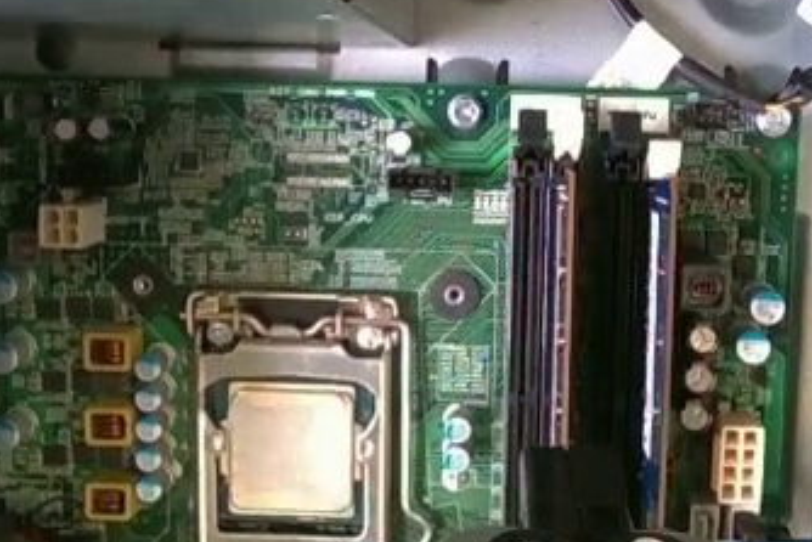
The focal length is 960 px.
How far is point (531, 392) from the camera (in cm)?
22.5
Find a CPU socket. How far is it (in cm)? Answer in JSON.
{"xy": [305, 373], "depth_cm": 22.6}
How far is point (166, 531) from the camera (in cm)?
23.5
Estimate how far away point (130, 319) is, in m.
0.231
